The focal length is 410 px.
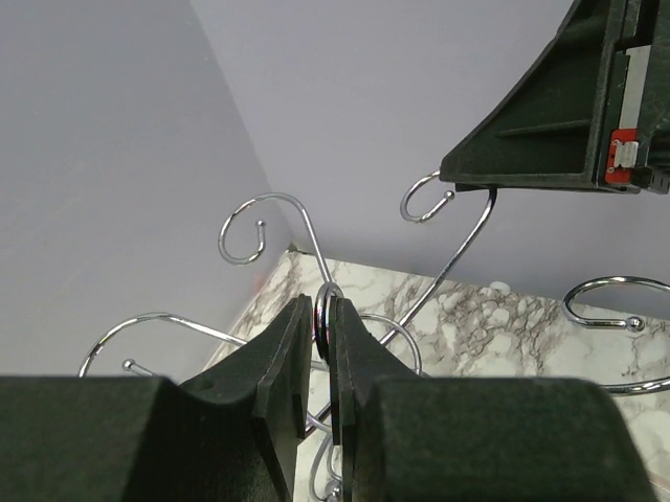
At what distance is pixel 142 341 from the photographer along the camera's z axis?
51.2 cm

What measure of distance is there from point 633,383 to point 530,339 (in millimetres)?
112

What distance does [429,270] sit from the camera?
0.665 metres

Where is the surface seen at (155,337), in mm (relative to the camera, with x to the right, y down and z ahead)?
(-237, 105, 528)

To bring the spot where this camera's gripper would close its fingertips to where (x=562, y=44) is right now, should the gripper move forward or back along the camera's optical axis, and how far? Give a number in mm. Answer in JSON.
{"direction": "forward", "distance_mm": 21}

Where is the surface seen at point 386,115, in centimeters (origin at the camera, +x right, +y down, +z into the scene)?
(5.9, -17.1, 49.8)

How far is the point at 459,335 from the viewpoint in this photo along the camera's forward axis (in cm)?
53.7

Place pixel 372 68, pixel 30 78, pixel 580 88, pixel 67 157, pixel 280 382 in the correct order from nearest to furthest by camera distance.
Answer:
pixel 280 382 < pixel 580 88 < pixel 30 78 < pixel 67 157 < pixel 372 68

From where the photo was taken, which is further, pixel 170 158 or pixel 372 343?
pixel 170 158

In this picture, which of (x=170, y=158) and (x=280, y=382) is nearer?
(x=280, y=382)

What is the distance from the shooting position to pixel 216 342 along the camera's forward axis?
62.3cm

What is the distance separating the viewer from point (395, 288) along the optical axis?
0.617 meters

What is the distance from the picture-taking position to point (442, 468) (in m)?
0.030

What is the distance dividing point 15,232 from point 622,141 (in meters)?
0.462

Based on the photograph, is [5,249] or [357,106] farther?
[357,106]

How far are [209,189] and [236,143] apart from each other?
0.084 m

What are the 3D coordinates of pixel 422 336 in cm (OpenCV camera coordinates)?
(11.2, 10.7, 54.9)

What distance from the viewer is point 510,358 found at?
498 mm

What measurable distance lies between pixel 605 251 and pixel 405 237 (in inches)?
10.41

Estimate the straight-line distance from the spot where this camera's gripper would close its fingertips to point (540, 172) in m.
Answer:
0.119

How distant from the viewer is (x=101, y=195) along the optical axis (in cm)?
43.9

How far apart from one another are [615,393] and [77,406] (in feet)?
1.760

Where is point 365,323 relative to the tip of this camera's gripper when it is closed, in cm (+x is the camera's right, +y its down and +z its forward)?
(4.6, 7.7, 43.6)

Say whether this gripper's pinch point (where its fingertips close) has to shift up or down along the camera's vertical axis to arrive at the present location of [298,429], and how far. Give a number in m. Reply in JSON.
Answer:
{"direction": "down", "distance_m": 0.031}

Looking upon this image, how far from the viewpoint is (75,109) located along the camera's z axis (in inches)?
15.84

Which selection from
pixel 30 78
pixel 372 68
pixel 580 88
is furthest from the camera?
pixel 372 68

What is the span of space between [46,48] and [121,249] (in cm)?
20.8
